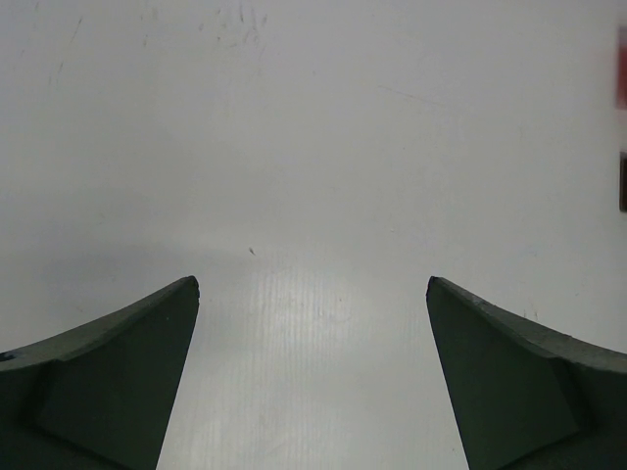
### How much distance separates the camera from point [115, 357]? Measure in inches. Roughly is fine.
3in

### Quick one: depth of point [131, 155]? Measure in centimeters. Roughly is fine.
29cm

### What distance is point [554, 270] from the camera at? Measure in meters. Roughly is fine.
0.43m

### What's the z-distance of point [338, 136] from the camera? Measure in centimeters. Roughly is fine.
35cm

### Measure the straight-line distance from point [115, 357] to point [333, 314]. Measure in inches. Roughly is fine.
10in

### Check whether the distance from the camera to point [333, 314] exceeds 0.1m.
yes

